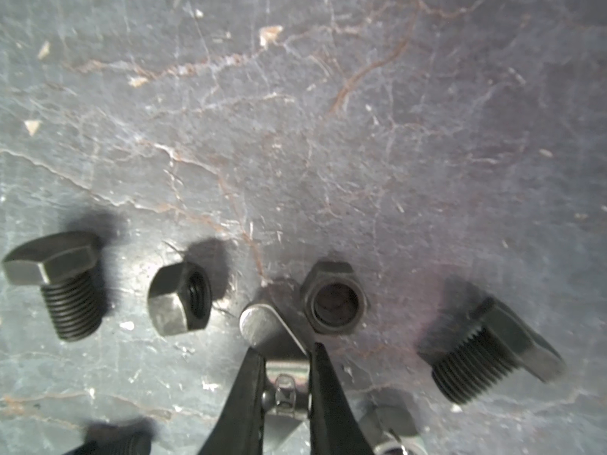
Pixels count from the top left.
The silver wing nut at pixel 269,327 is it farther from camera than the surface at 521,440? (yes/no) No
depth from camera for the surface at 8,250 Roughly 9.2 cm
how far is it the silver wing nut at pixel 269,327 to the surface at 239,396 Roughly 2.1 cm
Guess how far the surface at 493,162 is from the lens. Roughly 8.8 cm
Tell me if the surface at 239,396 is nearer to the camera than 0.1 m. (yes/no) Yes
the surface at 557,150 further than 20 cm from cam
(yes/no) No
